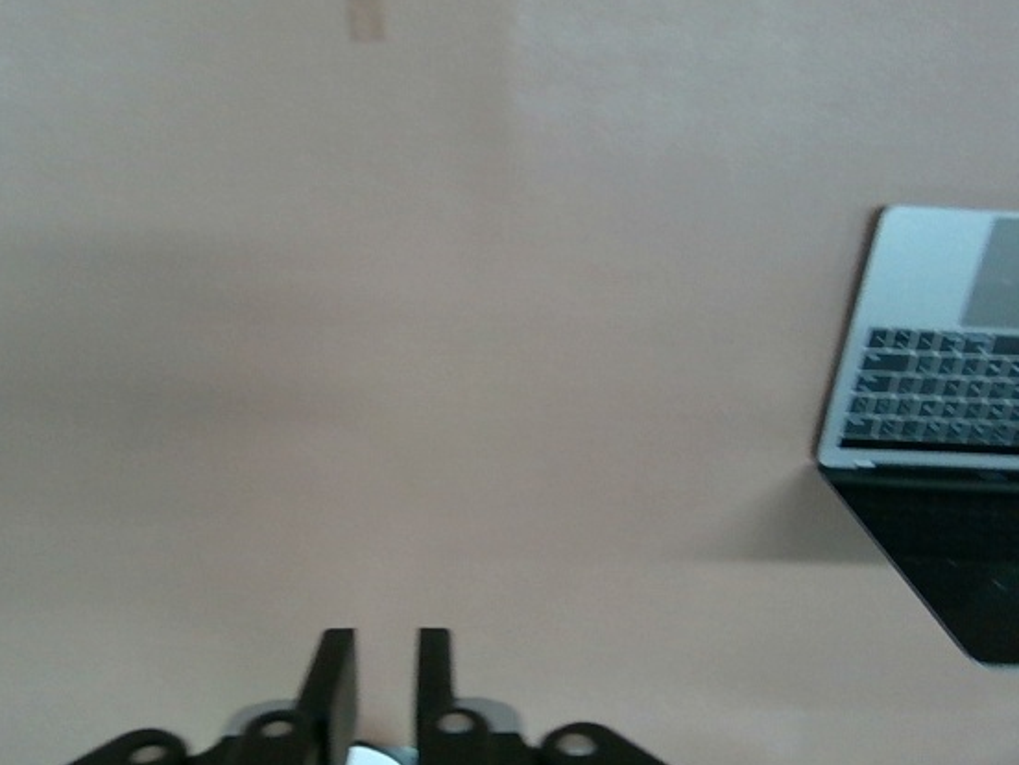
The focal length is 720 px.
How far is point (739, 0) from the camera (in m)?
0.476
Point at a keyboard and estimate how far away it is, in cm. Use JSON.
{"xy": [935, 390], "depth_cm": 56.7}
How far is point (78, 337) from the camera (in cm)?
55.2
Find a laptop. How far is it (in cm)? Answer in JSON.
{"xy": [918, 438], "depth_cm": 58.2}
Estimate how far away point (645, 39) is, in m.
0.484
